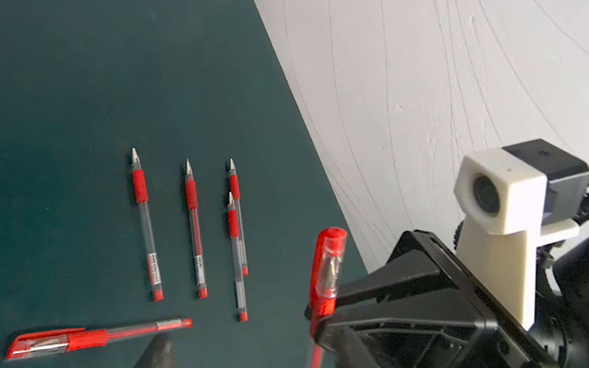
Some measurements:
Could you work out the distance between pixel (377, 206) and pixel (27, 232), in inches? Estimated: 22.7 inches.
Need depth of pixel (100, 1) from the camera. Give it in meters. Estimated at 0.380 meters.
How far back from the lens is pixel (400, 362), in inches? The camera is 9.0 inches from pixel (400, 362).
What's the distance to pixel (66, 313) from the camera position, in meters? The depth is 0.267 meters.
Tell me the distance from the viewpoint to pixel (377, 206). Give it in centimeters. 72.3 centimeters.
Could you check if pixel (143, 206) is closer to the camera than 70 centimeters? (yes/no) Yes.
